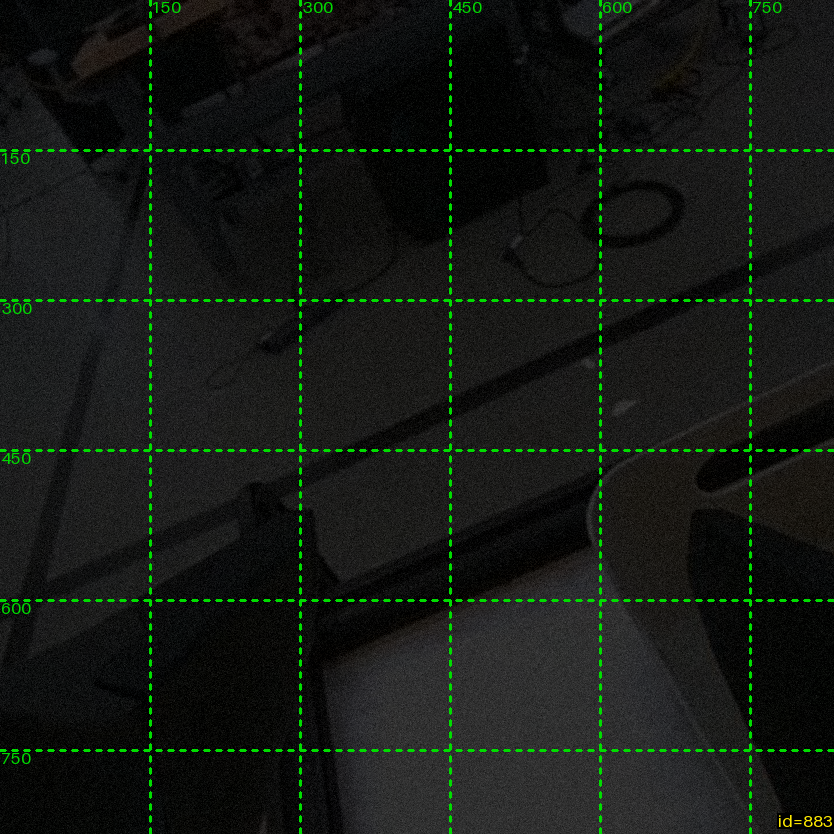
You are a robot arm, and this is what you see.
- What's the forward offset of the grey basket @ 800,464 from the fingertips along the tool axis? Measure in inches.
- 5.1in
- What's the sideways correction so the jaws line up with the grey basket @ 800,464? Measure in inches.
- 4.3in to the right
